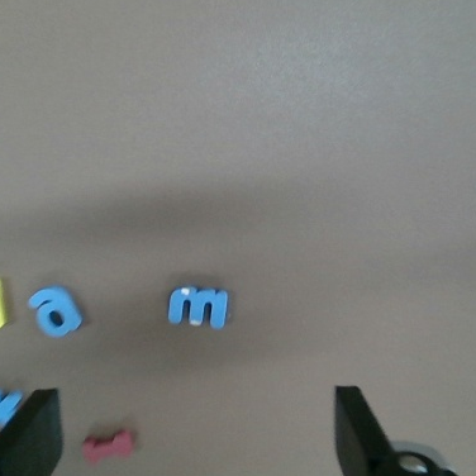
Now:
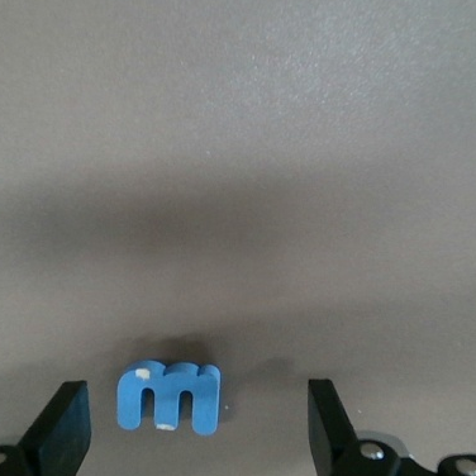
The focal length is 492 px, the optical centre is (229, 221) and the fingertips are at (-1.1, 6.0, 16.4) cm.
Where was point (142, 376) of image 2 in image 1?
[185, 293]
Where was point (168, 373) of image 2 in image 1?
[199, 291]
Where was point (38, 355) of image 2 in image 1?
[124, 280]
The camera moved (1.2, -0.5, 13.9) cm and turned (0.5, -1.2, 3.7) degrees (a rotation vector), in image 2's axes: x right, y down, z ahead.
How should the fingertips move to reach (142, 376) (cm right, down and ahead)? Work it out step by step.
Match in image 1: (185, 293)
Lens distortion: small
Without the rotation = (185, 293) rotated by (-0.5, 1.2, -3.7) degrees = (200, 300)
Parallax in y = 300 - 376 = -76 px
Pixels from centre = 300 - 221 = 79 px
Depth = (focal length * move down - pixels from centre * move ahead) / parallax = (492 * (-0.5) - 79 * 13.9) / (-76) = (-246 - 1098.1) / (-76) = -1344.1 / (-76) = 17.7 cm
Right of the camera = (x - centre x) * depth / focal length = (142 - 229) * 17.7 / 492 = -3.1 cm
Down from the camera = (y - centre y) * depth / focal length = (376 - 221) * 17.7 / 492 = 5.6 cm
From the fingertips = (right, down, depth) - fingertips = (-3.1, 5.6, 17.7) - (-1.1, 6.0, 16.4) = (-2.0, -0.4, 1.3) cm
Would the fingertips close on that exact spot? maybe
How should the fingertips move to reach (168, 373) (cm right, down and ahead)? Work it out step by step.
Match in image 1: (199, 291)
Lens distortion: small
Without the rotation = (199, 291) rotated by (-0.5, 1.2, -3.7) degrees = (214, 297)
Parallax in y = 297 - 373 = -76 px
Pixels from centre = 297 - 221 = 76 px
Depth = (focal length * move down - pixels from centre * move ahead) / parallax = (492 * (-0.5) - 76 * 13.9) / (-76) = (-246 - 1056.4) / (-76) = -1302.4 / (-76) = 17.1 cm
Right of the camera = (x - centre x) * depth / focal length = (168 - 229) * 17.1 / 492 = -2.1 cm
Down from the camera = (y - centre y) * depth / focal length = (373 - 221) * 17.1 / 492 = 5.3 cm
From the fingertips = (right, down, depth) - fingertips = (-2.1, 5.3, 17.1) - (-1.1, 6.0, 16.4) = (-1.0, -0.7, 0.7) cm
Would the fingertips close on that exact spot? maybe
